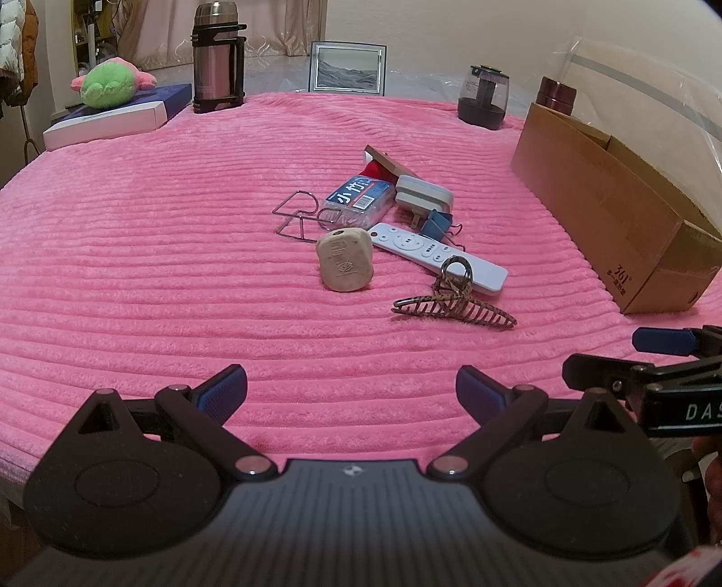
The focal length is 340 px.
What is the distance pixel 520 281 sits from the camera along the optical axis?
311 mm

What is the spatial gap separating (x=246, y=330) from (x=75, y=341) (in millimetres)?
164

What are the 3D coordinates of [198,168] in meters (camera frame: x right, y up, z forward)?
(-0.230, 0.175, 0.446)

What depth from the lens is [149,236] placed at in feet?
1.055

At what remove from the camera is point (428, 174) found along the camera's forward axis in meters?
0.468

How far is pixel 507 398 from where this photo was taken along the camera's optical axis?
92 millimetres

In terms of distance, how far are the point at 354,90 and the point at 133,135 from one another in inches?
23.11

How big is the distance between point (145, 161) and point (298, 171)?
0.283 meters

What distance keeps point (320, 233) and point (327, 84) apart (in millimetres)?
687

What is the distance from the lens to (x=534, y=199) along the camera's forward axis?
440mm

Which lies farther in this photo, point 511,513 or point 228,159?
point 228,159

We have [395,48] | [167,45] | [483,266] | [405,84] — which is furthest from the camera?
[167,45]

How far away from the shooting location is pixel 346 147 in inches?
20.43

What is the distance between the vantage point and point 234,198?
385 mm

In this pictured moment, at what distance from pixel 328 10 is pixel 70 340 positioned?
147.0cm

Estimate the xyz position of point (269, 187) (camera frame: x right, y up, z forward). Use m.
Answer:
(-0.107, 0.127, 0.411)

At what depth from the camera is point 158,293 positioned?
264 mm

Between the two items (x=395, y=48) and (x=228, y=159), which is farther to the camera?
(x=395, y=48)

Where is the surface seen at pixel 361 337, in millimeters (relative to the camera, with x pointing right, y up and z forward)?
(7, -38, 250)

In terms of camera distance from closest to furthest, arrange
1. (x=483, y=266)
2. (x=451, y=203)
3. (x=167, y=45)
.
(x=483, y=266) < (x=451, y=203) < (x=167, y=45)

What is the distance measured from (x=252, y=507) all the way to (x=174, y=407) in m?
0.042

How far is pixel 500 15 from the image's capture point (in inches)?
42.43

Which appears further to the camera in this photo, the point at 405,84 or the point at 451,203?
the point at 405,84
